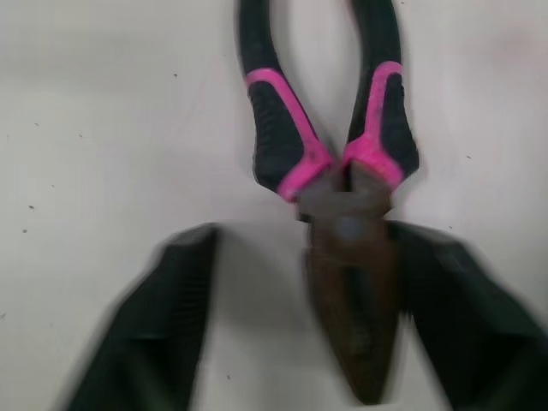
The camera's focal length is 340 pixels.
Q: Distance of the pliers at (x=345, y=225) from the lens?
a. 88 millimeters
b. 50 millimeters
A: a.
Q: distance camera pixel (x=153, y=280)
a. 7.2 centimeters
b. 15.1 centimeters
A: a.
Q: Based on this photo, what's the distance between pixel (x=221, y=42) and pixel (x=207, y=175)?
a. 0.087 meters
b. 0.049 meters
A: b.
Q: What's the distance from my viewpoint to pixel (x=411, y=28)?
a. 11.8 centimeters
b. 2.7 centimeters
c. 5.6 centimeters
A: a.
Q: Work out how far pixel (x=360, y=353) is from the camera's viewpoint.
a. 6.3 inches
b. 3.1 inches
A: b.
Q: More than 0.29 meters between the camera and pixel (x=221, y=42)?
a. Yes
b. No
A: b.
